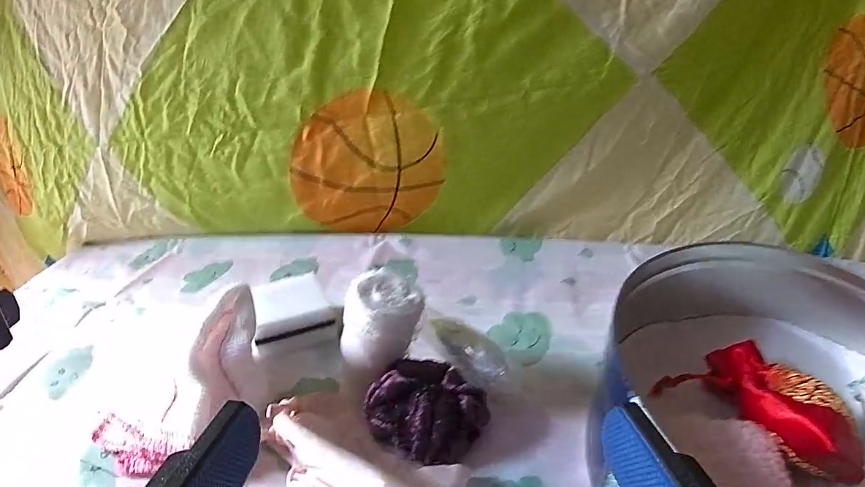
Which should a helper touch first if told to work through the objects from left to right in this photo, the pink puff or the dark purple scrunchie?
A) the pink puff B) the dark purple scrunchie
B)
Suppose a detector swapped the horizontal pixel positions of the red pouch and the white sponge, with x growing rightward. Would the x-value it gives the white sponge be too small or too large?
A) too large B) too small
A)
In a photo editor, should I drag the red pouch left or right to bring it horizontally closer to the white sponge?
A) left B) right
A)
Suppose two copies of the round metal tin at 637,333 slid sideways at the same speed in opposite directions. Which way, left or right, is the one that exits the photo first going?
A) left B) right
B)
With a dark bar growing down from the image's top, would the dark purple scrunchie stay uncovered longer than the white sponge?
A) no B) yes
B)
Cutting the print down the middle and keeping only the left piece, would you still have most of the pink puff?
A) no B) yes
A)
